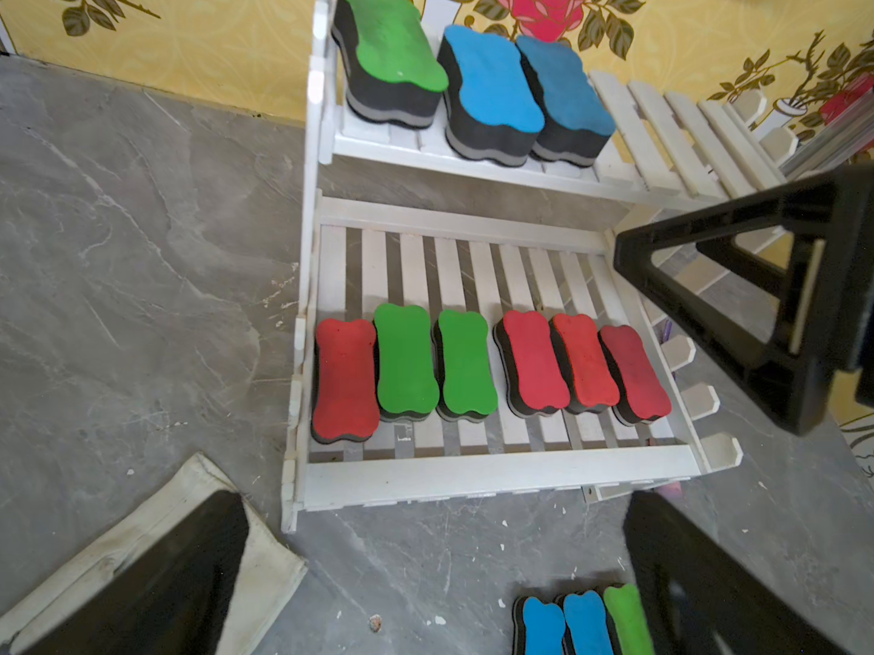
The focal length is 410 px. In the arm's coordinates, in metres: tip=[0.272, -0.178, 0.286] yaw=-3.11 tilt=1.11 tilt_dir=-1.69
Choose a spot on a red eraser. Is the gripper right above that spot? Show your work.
Red eraser: pixel (347, 415)
Spot straight below the gripper: (325, 567)
Error right in the picture ≈ -0.009 m (measured parallel to the ground, though from here the point appears right of the landing spot)
Error up in the picture ≈ 0.063 m
Picture right, in the arm's axes = (cos(yaw), sin(yaw)) = (cos(-3.11), sin(-3.11)) = (-1.000, -0.032)
Picture up, in the arm's axes = (-sin(yaw), cos(yaw)) = (0.032, -1.000)
Move = error right × picture right + error up × picture up = -0.009 × (-1.000, -0.032) + 0.063 × (0.032, -1.000) = (0.011, -0.063) m
Target = tip + move = (0.272, -0.178) + (0.011, -0.063) = (0.283, -0.241) m
Distance to move = √(0.011² + (-0.063)²) = 0.064 m
Lined up (within 0.02 m)? 0.064 ≥ 0.02, so no
